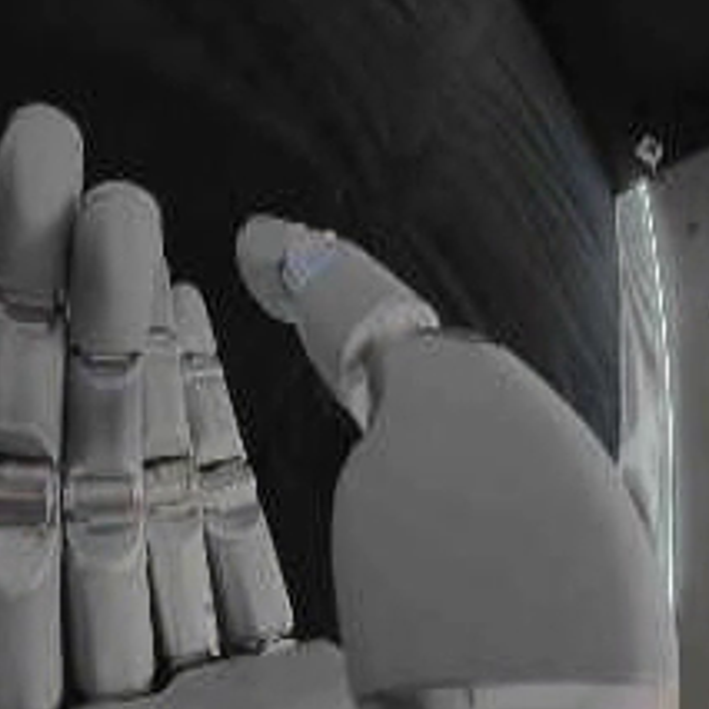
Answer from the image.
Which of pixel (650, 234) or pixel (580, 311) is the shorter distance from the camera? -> pixel (580, 311)
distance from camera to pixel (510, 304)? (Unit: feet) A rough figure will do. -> 4 ft
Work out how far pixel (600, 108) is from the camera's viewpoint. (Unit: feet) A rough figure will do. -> 8 ft
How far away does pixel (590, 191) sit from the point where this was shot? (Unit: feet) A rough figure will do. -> 8 ft
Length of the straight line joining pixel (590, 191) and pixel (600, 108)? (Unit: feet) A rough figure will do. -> 2 ft
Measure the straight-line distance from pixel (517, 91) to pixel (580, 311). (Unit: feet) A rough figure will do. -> 3 ft
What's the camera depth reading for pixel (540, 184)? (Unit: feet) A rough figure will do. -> 6 ft
